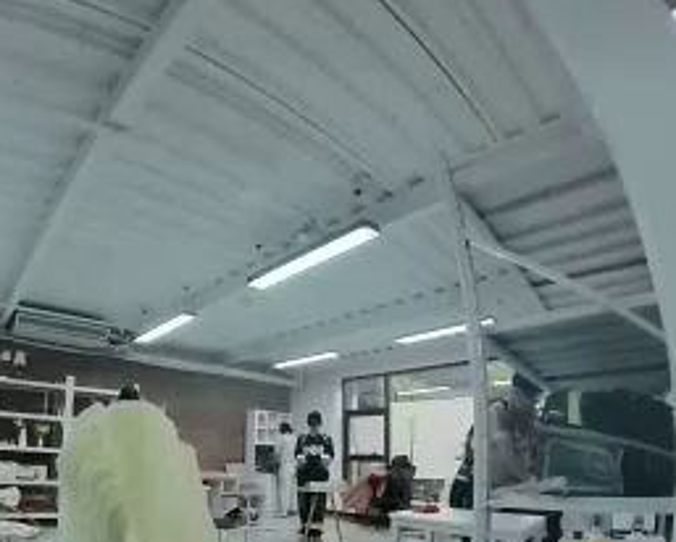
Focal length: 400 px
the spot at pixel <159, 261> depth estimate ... 357.5 cm
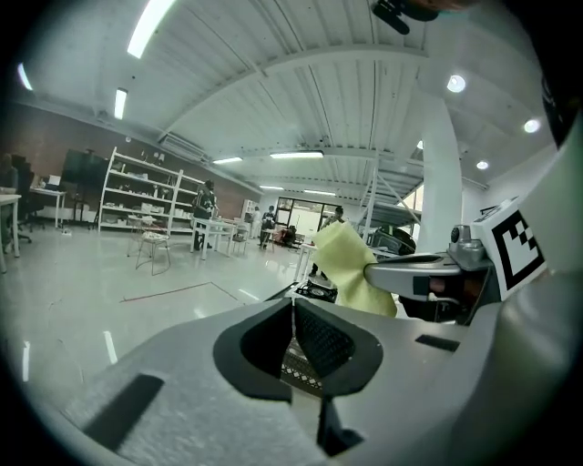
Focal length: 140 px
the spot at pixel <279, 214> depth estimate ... 512.5 cm
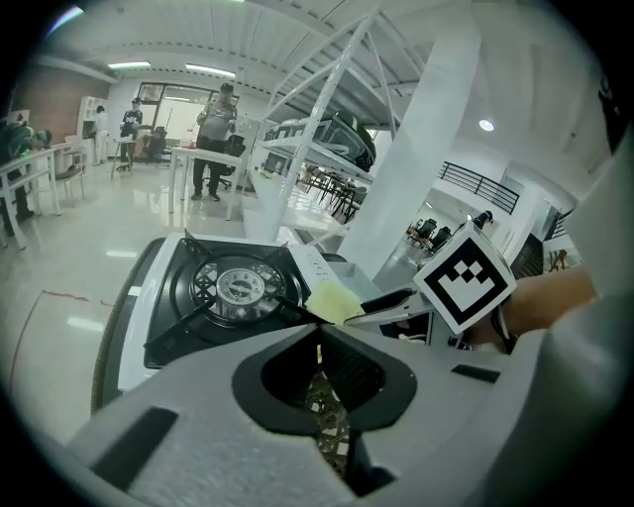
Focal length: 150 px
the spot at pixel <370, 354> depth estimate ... 6.3 cm
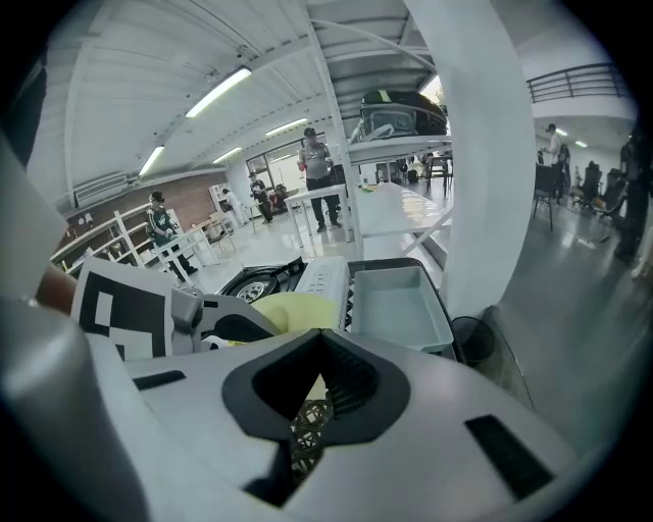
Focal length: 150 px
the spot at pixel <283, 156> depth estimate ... 447.3 cm
